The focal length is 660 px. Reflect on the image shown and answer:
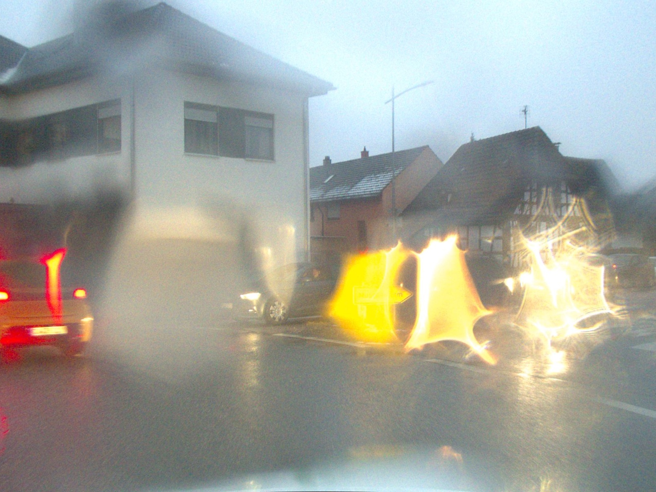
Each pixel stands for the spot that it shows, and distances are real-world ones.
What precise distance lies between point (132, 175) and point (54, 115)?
5.05 meters

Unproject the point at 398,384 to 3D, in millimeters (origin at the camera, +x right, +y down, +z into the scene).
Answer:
(840, 1577, 7909)

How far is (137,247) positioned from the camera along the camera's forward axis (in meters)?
21.2

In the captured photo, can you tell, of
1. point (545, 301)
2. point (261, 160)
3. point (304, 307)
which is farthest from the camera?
point (261, 160)

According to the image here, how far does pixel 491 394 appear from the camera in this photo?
298 inches

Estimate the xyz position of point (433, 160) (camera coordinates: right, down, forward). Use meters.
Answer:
(8.10, -6.25, 50.83)

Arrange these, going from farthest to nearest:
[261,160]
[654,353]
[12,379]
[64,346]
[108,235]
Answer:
[261,160], [108,235], [654,353], [64,346], [12,379]

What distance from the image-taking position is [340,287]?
42.5 ft

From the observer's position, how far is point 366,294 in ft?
42.9

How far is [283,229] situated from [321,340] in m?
12.7

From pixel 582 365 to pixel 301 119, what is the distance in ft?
58.4

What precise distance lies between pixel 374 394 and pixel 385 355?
9.78 feet

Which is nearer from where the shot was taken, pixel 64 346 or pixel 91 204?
pixel 64 346

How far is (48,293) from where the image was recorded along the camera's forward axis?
906 cm

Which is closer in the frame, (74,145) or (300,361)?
(300,361)

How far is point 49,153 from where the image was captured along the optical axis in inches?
973

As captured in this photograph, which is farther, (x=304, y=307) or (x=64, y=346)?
(x=304, y=307)

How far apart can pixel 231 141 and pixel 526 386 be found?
57.3 feet

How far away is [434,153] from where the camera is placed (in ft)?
166

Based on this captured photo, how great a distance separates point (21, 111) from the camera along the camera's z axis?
25.5 m

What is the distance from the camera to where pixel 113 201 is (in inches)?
871

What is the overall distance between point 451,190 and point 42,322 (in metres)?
36.2

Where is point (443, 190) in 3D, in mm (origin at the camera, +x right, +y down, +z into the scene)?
(7461, -3444, 43112)
